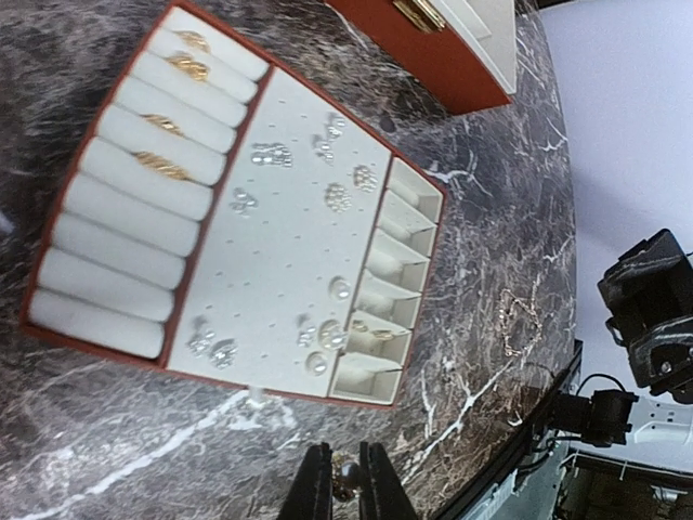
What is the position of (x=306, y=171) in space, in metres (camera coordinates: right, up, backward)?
(-0.015, 0.044, -0.178)

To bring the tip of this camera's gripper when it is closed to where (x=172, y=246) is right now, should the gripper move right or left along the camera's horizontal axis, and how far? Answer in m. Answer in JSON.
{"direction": "left", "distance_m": 0.068}

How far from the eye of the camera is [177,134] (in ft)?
0.449

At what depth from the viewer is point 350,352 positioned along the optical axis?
20.2cm

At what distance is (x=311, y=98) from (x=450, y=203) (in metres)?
0.167

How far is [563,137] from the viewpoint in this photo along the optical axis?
21.29 inches

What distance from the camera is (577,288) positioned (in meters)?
0.655

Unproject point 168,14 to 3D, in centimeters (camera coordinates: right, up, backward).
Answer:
(-7.5, 10.9, -12.8)

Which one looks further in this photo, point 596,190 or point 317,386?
point 596,190

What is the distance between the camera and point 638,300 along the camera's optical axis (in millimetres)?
193

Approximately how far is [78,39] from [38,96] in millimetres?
33

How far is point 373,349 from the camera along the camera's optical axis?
0.226m

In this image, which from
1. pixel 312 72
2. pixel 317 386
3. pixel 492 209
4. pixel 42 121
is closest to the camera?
pixel 42 121

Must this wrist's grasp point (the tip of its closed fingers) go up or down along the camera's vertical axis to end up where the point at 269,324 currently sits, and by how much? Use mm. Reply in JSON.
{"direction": "up", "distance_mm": 25}

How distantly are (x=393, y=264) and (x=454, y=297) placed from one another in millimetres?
101

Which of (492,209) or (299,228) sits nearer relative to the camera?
(299,228)

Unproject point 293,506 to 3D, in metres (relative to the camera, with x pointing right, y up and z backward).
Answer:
(-0.009, -0.048, -0.062)

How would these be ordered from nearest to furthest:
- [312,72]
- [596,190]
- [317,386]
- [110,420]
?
[110,420] → [317,386] → [312,72] → [596,190]

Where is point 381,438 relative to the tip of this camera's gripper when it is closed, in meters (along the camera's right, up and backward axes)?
(0.030, -0.077, -0.162)

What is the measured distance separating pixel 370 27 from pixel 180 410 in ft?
0.868

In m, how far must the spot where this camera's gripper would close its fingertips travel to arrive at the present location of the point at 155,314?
0.092

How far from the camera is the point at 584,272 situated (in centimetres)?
64.2

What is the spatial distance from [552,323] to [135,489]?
21.86 inches

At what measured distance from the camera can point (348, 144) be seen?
19.5 cm

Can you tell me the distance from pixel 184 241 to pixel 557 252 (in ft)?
1.755

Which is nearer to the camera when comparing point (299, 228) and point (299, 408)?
point (299, 228)

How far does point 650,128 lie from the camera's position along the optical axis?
1.594 ft
